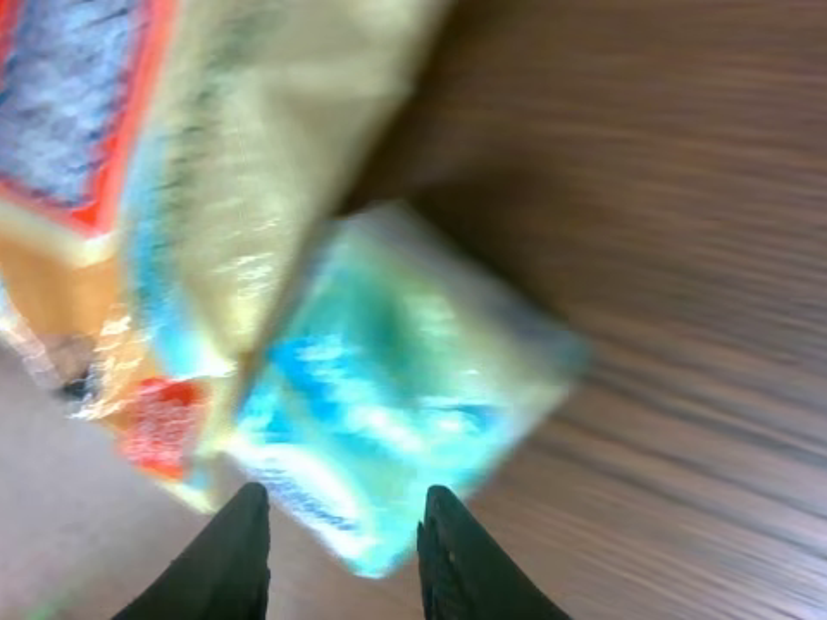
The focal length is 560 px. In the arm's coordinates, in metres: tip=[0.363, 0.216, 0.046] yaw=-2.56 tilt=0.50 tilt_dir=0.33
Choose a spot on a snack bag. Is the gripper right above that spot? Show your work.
Snack bag: pixel (422, 367)
Going straight down, the gripper lands at: (401, 441)
Gap right in the image ≈ 0.003 m
Gap up in the image ≈ 0.017 m
Image right, in the arm's axes = (cos(yaw), sin(yaw)) = (cos(-2.56), sin(-2.56)) = (-0.836, -0.549)
Image up, in the arm's axes = (-sin(yaw), cos(yaw)) = (0.549, -0.836)
Move = gap right × image right + gap up × image up = 0.003 × (-0.836, -0.549) + 0.017 × (0.549, -0.836) = (0.007, -0.016) m
New position = tip + move = (0.363, 0.216) + (0.007, -0.016) = (0.370, 0.200) m
Distance to move = √(0.007² + (-0.016)²) = 0.017 m
Lined up (within 0.02 m)? 0.017 < 0.02, so yes
